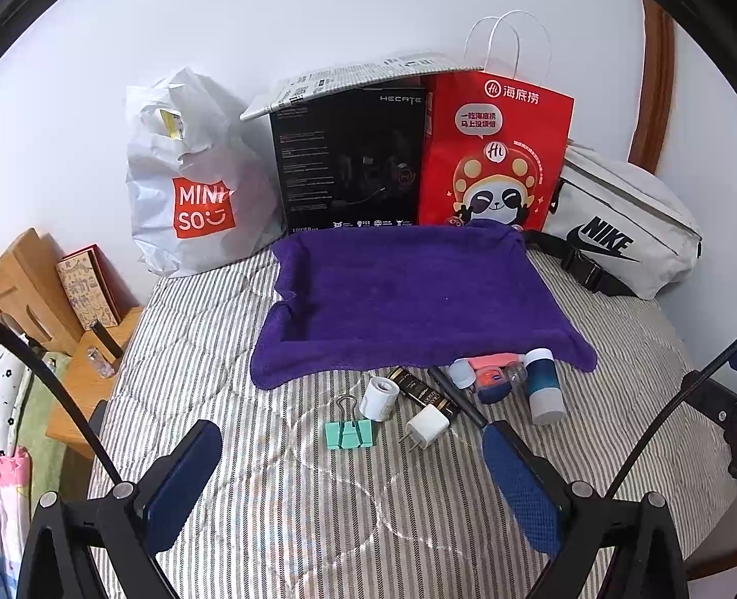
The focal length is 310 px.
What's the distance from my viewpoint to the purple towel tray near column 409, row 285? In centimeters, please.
40.6 centimeters.
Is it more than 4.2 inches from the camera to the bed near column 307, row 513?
Yes.
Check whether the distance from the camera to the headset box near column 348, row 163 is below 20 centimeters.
No.
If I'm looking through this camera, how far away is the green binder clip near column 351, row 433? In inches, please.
10.2 inches.
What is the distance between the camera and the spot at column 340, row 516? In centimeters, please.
21.0 centimeters.
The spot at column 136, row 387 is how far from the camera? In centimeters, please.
29.1 centimeters.
